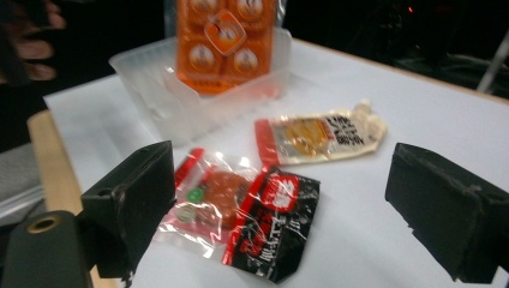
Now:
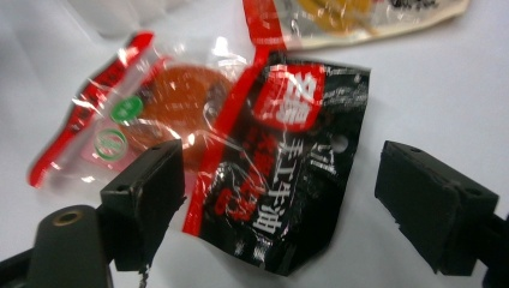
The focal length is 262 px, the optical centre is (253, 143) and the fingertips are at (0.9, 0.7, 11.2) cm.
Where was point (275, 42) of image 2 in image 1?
[273, 160]
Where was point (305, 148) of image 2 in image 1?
[286, 220]
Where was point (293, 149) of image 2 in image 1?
[280, 221]
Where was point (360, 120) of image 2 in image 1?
[314, 207]
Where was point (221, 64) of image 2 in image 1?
[244, 172]
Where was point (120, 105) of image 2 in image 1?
[190, 192]
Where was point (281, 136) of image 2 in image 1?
[274, 213]
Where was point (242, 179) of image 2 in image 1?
[254, 235]
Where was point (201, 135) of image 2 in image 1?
[233, 211]
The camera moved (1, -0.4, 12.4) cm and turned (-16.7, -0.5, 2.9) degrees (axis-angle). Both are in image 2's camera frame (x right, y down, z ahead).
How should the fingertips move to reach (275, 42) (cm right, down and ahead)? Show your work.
Match in image 1: (273, 160)
Lens distortion: small
Without the rotation = (273, 160) rotated by (16.7, 0.5, -2.9) degrees = (275, 81)
Shift in y = 81 - 42 = 39 px
Pixels from centre = 81 - 143 = -62 px
Depth = (focal length × move down - pixels from centre × move ahead) / shift = (262 × (-0.4) - (-62) × 12.4) / 39 = (-104.8 - (-768.8)) / 39 = 664 / 39 = 17.0 cm
Right of the camera = (x - centre x) × depth / focal length = (275 - 253) × 17.0 / 262 = 1.4 cm
Down from the camera = (y - centre y) × depth / focal length = (42 - 143) × 17.0 / 262 = -6.6 cm
From the fingertips = (right, down, depth) - fingertips = (1.4, -6.6, 17.0) - (0.9, 0.7, 11.2) = (0.5, -7.3, 5.8) cm
Would closing now pinch that exact spot? no
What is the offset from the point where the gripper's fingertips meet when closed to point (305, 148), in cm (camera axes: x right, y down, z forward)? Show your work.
Match in image 1: (286, 220)
Lens distortion: small
Without the rotation = (286, 220) rotated by (16.7, 0.5, -2.9) degrees = (289, 140)
Shift in x = 289 - 305 = -16 px
Pixels from centre = 289 - 253 = 36 px
Depth = (focal length × move right - pixels from centre × move ahead) / shift = (262 × 1 - 36 × 12.4) / (-16) = (262 - 446.4) / (-16) = -184.4 / (-16) = 11.5 cm
Right of the camera = (x - centre x) × depth / focal length = (305 - 253) × 11.5 / 262 = 2.3 cm
Down from the camera = (y - centre y) × depth / focal length = (148 - 143) × 11.5 / 262 = 0.2 cm
From the fingertips = (right, down, depth) - fingertips = (2.3, 0.2, 11.5) - (0.9, 0.7, 11.2) = (1.4, -0.5, 0.3) cm
Would closing now pinch that exact spot? yes
